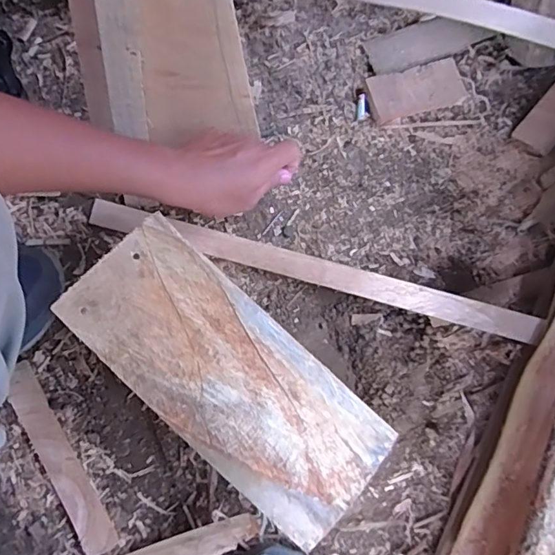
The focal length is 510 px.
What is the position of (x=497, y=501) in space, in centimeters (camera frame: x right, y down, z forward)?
(20.9, 21.2, 48.1)

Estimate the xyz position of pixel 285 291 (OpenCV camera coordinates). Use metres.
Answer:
(0.009, 0.015, 0.548)

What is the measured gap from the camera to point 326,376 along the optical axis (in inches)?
16.20

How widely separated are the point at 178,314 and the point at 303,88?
1.107 ft

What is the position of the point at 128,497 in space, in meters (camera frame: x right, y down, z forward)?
(-0.151, 0.224, 0.513)

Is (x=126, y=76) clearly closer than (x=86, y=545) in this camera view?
Yes

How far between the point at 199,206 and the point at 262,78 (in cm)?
23.2

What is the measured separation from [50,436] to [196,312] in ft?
0.77

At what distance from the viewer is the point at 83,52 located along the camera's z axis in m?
0.47

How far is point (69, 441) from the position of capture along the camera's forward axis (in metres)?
0.52

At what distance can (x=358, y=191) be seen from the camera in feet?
1.90

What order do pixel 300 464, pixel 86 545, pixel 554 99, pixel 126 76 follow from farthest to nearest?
pixel 554 99 → pixel 86 545 → pixel 126 76 → pixel 300 464

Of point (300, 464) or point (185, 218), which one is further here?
point (185, 218)

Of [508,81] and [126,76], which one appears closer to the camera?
[126,76]

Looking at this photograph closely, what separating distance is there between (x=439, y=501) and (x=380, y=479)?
2.53 inches

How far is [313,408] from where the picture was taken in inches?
15.75

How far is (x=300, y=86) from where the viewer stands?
0.60 m

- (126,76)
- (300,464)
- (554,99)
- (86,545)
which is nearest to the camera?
(300,464)

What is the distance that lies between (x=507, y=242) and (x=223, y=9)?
0.38m

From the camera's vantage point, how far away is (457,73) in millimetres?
589

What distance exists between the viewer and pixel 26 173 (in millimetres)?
360

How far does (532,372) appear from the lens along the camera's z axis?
0.50 meters

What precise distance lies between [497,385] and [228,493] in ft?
0.98
